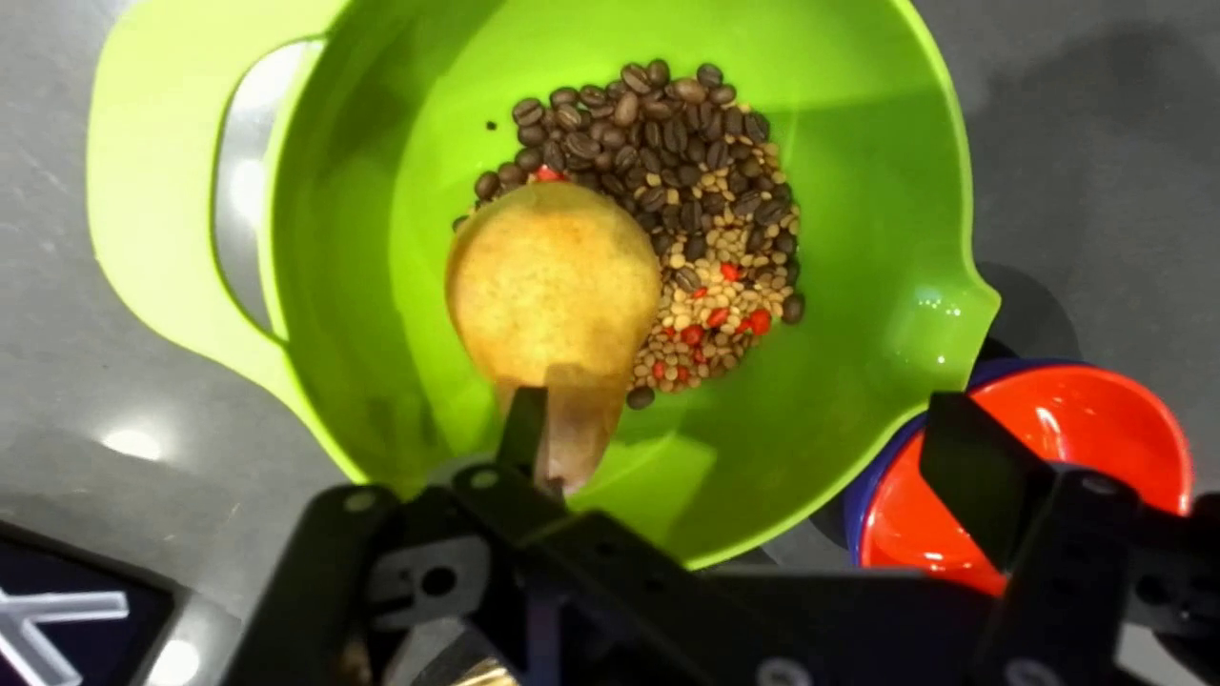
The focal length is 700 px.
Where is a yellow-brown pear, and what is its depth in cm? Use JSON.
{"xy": [553, 279], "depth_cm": 18.8}
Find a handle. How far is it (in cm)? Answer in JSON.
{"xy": [184, 49], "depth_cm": 15.2}
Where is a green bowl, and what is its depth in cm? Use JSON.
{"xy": [739, 453], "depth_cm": 23.2}
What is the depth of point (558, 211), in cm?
19.7
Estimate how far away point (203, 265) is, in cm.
16.7
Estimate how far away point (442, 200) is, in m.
0.242
